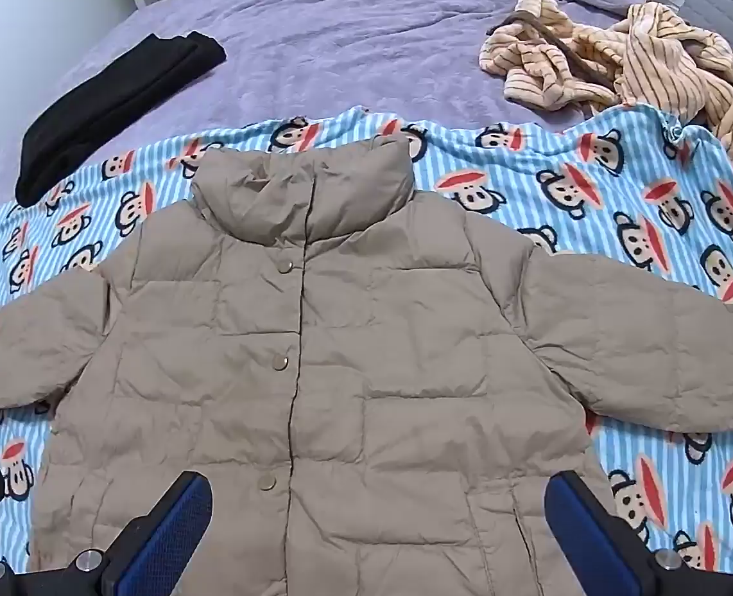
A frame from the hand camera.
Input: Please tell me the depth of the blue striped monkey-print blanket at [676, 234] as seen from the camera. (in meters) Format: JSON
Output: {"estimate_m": 0.375}
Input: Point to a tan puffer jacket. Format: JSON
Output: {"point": [323, 375]}
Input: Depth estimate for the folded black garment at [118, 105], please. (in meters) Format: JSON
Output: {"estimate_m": 0.553}
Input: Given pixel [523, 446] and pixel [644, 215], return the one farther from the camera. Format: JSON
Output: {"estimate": "pixel [644, 215]"}
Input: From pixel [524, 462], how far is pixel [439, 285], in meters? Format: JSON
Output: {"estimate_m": 0.171}
